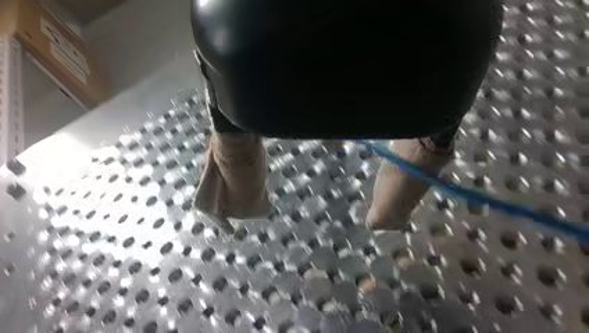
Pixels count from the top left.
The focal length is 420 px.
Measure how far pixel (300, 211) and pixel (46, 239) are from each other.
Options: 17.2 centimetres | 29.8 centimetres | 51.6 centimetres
17.2 centimetres
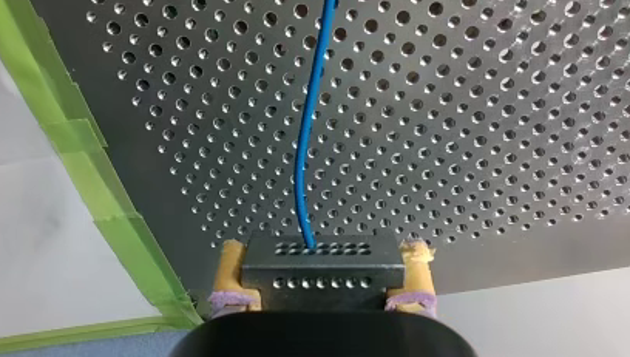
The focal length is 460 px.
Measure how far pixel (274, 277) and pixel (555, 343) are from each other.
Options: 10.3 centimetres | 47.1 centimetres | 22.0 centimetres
47.1 centimetres
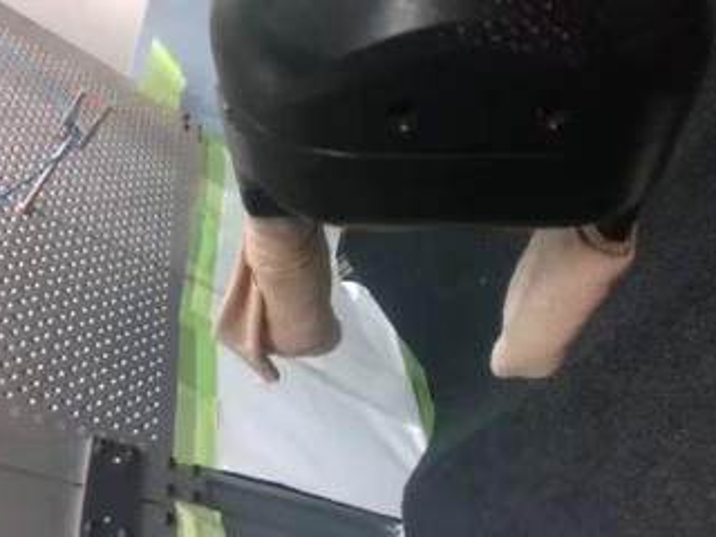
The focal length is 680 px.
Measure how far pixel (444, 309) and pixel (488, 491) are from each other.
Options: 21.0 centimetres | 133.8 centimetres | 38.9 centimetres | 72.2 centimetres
38.9 centimetres
